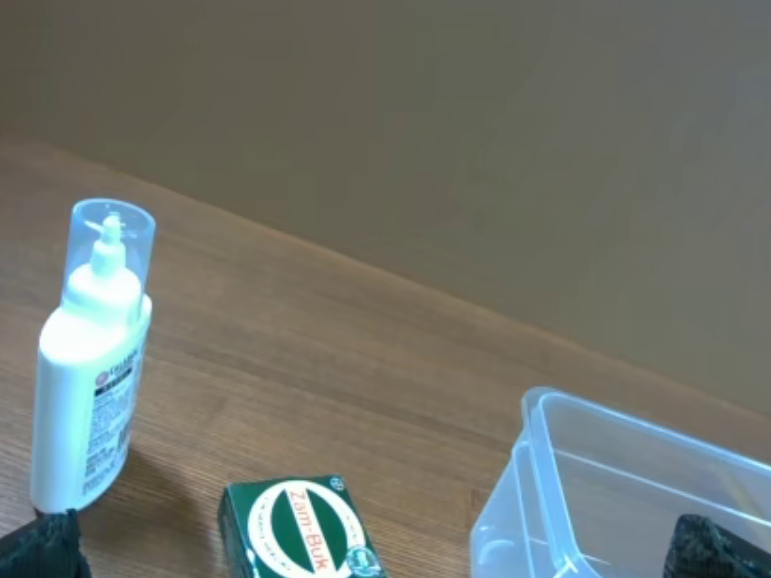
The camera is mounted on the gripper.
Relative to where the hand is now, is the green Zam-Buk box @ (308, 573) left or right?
Going by the photo, left.
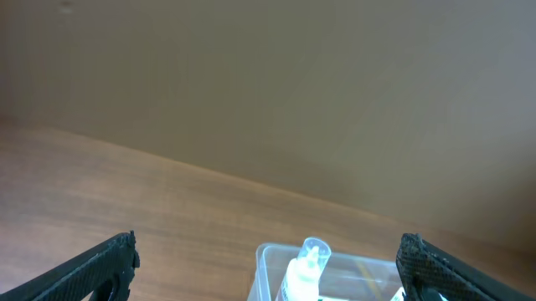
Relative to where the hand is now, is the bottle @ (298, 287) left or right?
Going by the photo, right.
